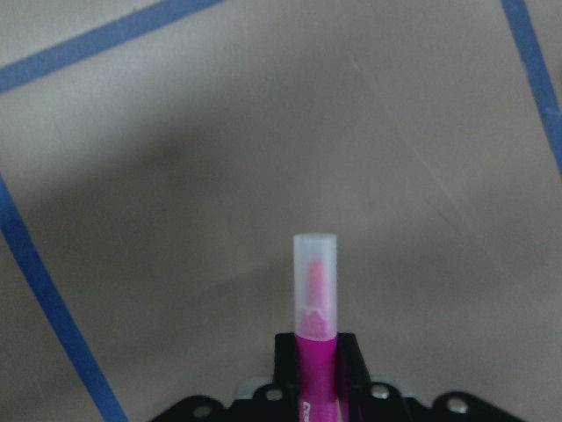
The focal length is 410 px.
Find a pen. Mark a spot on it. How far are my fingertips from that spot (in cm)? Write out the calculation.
Where the fingertips would meet: at (314, 358), depth ~ 16.0 cm
Pen: at (314, 248), depth ~ 14.1 cm
Forward = object depth - fingertip depth = 14.1 - 16.0 = -1.9 cm
Right of the fingertips ~ -0.2 cm
Down from the fingertips ~ -4.5 cm
Straight-line distance = sqrt(forward**2 + right**2 + down**2) = sqrt((-1.9)**2 + (-0.2)**2 + (-4.5)**2) = 4.9 cm
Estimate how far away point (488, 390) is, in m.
0.20
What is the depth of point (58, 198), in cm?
17.8
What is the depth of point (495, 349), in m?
0.20
